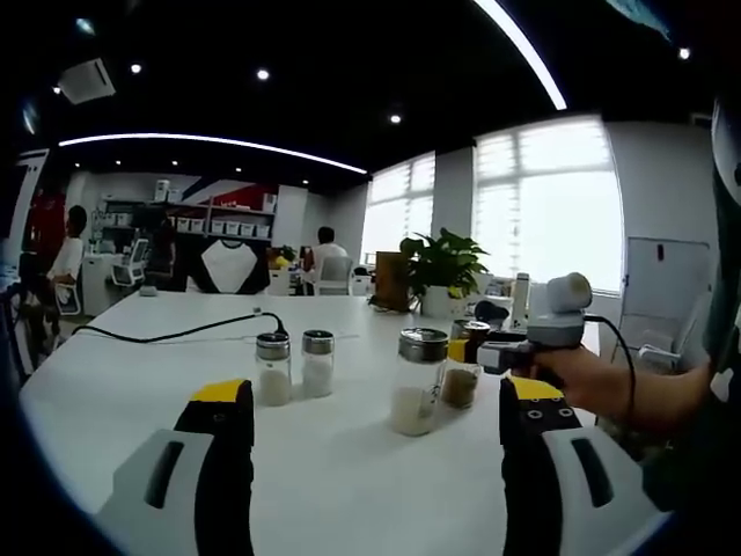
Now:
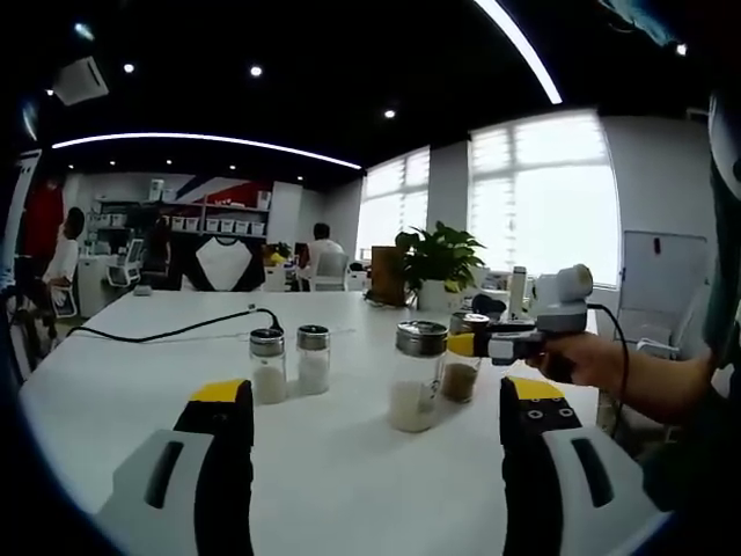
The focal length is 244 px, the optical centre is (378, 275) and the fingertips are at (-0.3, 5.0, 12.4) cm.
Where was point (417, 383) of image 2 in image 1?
[418, 389]
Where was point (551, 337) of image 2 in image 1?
[540, 350]
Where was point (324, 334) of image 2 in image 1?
[329, 339]
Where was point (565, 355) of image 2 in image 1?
[554, 370]
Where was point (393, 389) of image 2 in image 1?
[395, 394]
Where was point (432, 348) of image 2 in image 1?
[433, 354]
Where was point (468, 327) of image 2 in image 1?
[468, 334]
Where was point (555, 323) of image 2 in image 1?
[545, 335]
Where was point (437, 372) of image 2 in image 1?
[437, 378]
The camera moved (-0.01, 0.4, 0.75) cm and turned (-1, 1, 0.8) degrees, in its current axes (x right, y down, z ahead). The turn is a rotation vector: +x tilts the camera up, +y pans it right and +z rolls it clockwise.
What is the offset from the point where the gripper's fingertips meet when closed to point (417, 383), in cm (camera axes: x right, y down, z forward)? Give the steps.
Match in image 1: (418, 389)
Lens distortion: small
Without the rotation = (418, 389) rotated by (1, -1, -0.8) degrees = (415, 383)
Disparity in x = 415 - 417 = -2 px, too small to triangulate
Depth by eye ≈ 22.5 cm
Right of the camera ≈ 3.9 cm
Down from the camera ≈ 10.9 cm
From the fingertips = (right, down, depth) - fingertips = (3.9, 10.9, 22.5) - (-0.3, 5.0, 12.4) = (4.2, 5.9, 10.1) cm
If I closed now, would that point be between the fingertips? no
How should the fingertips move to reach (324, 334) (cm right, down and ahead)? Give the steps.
Match in image 1: (329, 339)
Lens distortion: small
Without the rotation = (329, 339) rotated by (1, -1, -0.8) degrees = (326, 335)
Disparity in x = 326 - 324 = 2 px, too small to triangulate
Depth by eye ≈ 30.0 cm
Right of the camera ≈ -6.9 cm
Down from the camera ≈ 7.5 cm
From the fingertips = (right, down, depth) - fingertips = (-6.9, 7.5, 30.0) - (-0.3, 5.0, 12.4) = (-6.6, 2.5, 17.6) cm
If I closed now, would that point be between the fingertips? no
